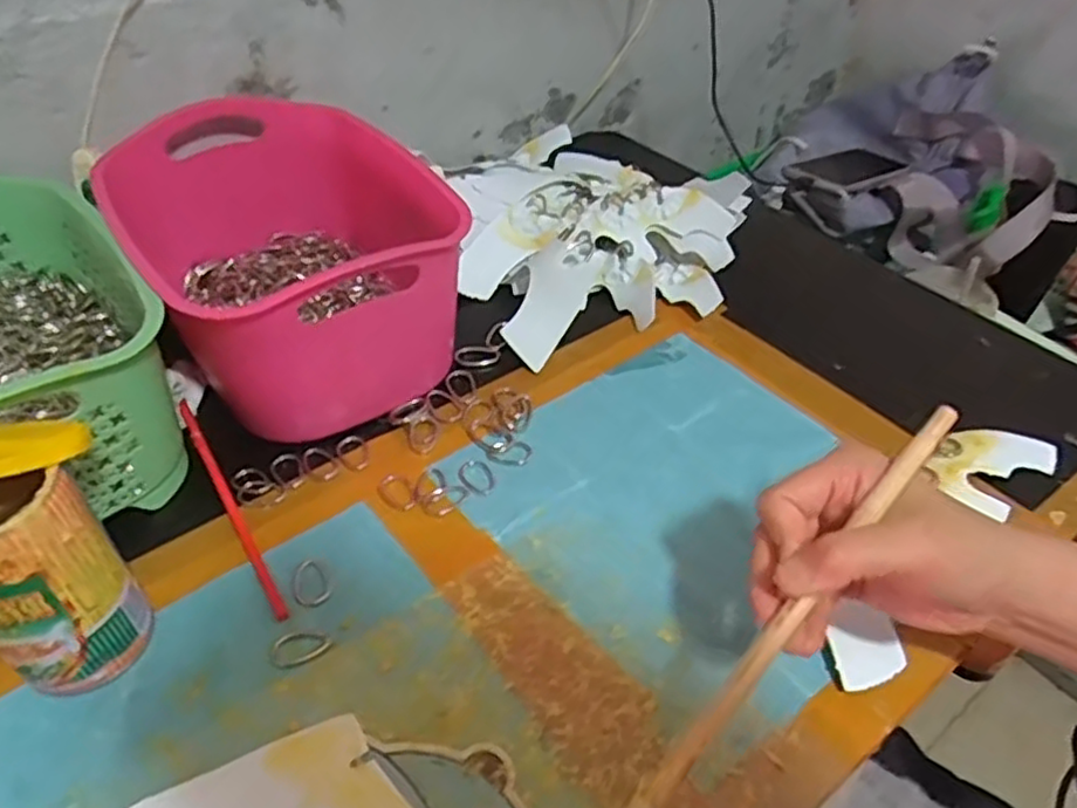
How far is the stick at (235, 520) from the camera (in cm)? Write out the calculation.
Opposite edges: (181, 400), (285, 620)
True size ≈ 14.7 cm
Apparent size = sqrt((285 - 181)^2 + (620 - 400)^2) = 243 px
Focal length ≈ 760 px
Depth = focal length * true size / apparent size = 760 * 14.7 / 243 = 46.0 cm
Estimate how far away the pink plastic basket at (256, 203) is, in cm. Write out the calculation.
Opposite edges: (194, 102), (395, 411)
True size ≈ 26.5 cm
Apparent size = sqrt((395 - 194)^2 + (411 - 102)^2) = 369 px
Depth = focal length * true size / apparent size = 760 * 26.5 / 369 = 54.6 cm
